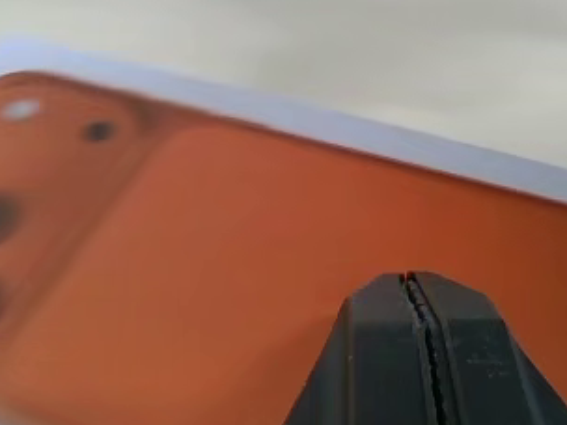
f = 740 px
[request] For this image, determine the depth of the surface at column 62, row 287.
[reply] 12 cm
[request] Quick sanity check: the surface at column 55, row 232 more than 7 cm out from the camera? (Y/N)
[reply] Y
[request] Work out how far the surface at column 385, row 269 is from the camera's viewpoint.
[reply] 12 cm
